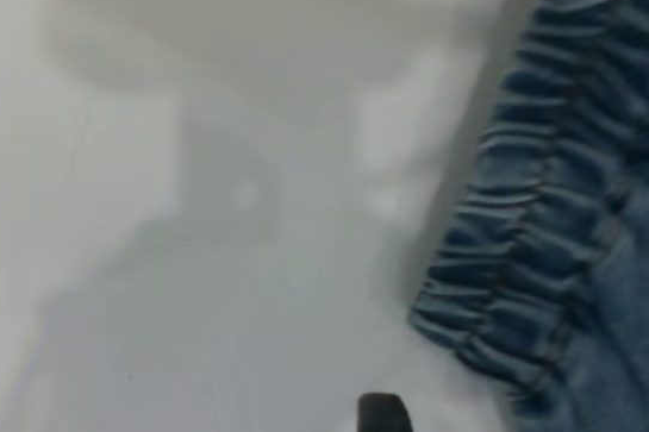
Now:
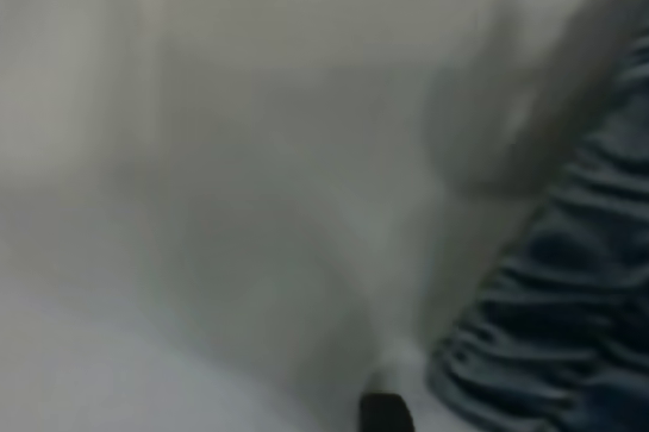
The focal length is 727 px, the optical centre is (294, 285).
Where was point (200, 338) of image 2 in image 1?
[280, 310]
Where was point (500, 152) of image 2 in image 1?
[435, 195]
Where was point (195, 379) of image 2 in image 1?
[278, 334]
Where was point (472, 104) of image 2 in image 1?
[415, 171]
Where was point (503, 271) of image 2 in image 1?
[438, 255]
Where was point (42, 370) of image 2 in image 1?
[197, 331]
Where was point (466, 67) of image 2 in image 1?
[409, 153]
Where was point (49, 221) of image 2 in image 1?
[200, 248]
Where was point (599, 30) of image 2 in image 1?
[478, 127]
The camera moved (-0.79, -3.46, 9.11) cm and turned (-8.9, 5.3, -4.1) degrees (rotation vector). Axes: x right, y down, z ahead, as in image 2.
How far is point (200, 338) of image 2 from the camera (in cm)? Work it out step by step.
In image 1: (280, 310)
Lens distortion: small
Without the rotation = (280, 310) rotated by (8.9, -5.3, 4.1) degrees = (214, 193)
Parallax in y = 193 − 338 = -145 px
Pixels from centre = 193 − 285 = -92 px
Depth = (focal length × move down − pixels from centre × move ahead) ÷ parallax = (727 × (-3.46) − (-92) × 9.11) ÷ (-145) = (-2515.42 − (-838.12)) ÷ (-145) = -1677.3 ÷ (-145) = 11.6 cm
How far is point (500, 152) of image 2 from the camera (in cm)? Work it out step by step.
In image 1: (435, 195)
Lens distortion: small
Without the rotation = (435, 195) rotated by (8.9, -5.3, 4.1) degrees = (380, 88)
Parallax in x = 380 − 500 = -120 px
Pixels from centre = 380 − 294 = 86 px
Depth = (focal length × move right − pixels from centre × move ahead) ÷ parallax = (727 × (-0.79) − 86 × 9.11) ÷ (-120) = (-574.33 − 783.46) ÷ (-120) = -1357.79 ÷ (-120) = 11.3 cm
